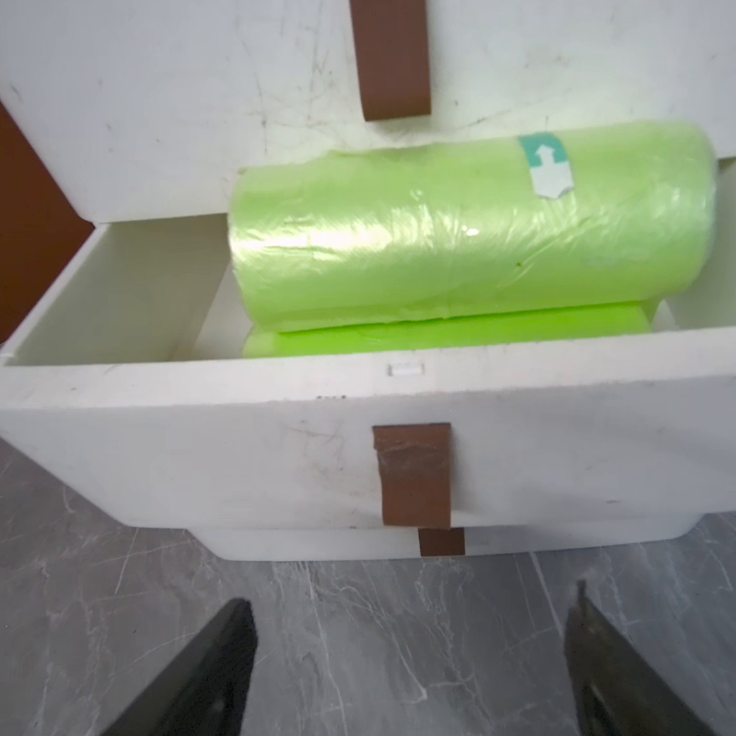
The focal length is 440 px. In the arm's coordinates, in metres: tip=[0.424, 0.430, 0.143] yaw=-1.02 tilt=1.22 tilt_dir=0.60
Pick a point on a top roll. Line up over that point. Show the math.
Top roll: pixel (425, 232)
Going straight down, the gripper lands at: (441, 716)
Error right in the image ≈ 0.009 m (measured in the arm's xy plane; from this camera angle, the point appears left of the landing spot)
Error up in the image ≈ 0.079 m
Image right, in the arm's axes = (cos(yaw), sin(yaw)) = (cos(-1.02), sin(-1.02)) = (0.523, -0.852)
Image up, in the arm's axes = (-sin(yaw), cos(yaw)) = (0.852, 0.523)
Move = error right × image right + error up × image up = 0.009 × (0.523, -0.852) + 0.079 × (0.852, 0.523) = (0.072, 0.034) m
New position = tip + move = (0.424, 0.430) + (0.072, 0.034) = (0.496, 0.464) m
Distance to move = √(0.072² + 0.034²) = 0.080 m
Already lined up (within 0.02 m)? 0.080 ≥ 0.02, so no
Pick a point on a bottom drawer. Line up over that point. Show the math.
Bottom drawer: pixel (683, 421)
Going straight down, the gripper lands at: (441, 716)
Error right in the image ≈ 0.073 m
Error up in the image ≈ 0.043 m
Image right, in the arm's axes = (cos(yaw), sin(yaw)) = (cos(-1.02), sin(-1.02)) = (0.523, -0.852)
Image up, in the arm's axes = (-sin(yaw), cos(yaw)) = (0.852, 0.523)
Move = error right × image right + error up × image up = 0.073 × (0.523, -0.852) + 0.043 × (0.852, 0.523) = (0.075, -0.040) m
New position = tip + move = (0.424, 0.430) + (0.075, -0.040) = (0.499, 0.390) m
Distance to move = √(0.075² + (-0.040)²) = 0.085 m
Already lined up (within 0.02 m)? 0.085 ≥ 0.02, so no
